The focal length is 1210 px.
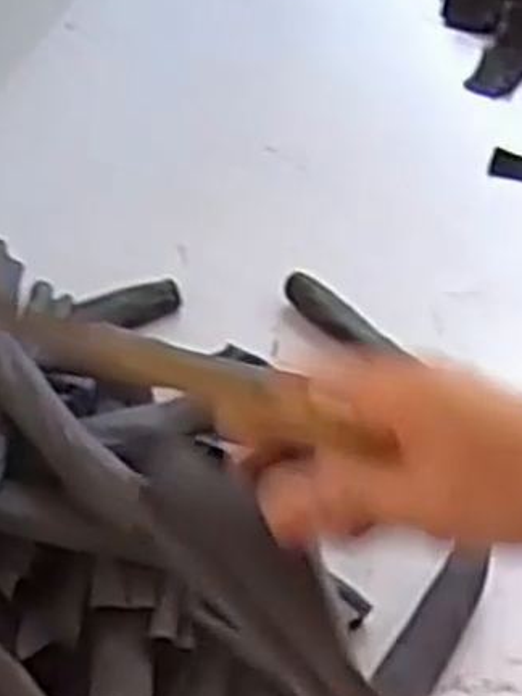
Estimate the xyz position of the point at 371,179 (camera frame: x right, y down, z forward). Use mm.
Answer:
(96, -146, 1048)

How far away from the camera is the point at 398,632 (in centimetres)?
71.8

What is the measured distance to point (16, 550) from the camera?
67.3 centimetres

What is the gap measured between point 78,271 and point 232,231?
0.143 meters

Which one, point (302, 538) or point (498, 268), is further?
point (498, 268)

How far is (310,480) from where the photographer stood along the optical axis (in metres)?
0.417

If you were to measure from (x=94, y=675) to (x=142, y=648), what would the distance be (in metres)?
0.029

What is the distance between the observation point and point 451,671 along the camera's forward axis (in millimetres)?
706

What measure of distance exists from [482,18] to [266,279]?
328 mm

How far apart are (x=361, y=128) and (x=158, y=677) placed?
57.2 cm

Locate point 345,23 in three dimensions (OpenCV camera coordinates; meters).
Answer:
(0.081, -0.308, 1.150)

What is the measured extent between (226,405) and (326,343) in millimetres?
441

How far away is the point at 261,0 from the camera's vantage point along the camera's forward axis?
45.28 inches

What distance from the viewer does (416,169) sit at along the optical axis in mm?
1041

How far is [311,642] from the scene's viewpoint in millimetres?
429

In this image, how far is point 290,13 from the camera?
45.09 inches

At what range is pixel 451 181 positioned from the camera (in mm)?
1018

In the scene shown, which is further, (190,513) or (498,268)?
(498,268)

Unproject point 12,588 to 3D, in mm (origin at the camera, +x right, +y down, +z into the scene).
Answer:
(-137, 133, 675)

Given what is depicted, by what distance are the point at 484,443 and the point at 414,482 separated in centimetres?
2.7
